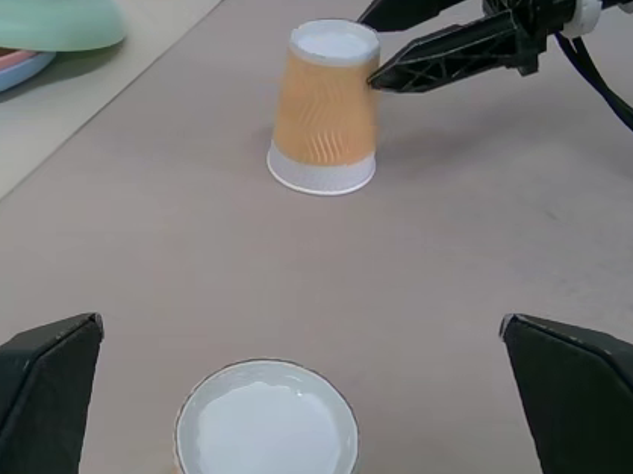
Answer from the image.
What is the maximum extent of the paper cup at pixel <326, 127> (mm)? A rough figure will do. 103
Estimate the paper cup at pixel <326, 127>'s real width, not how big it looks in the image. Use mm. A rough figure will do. 60
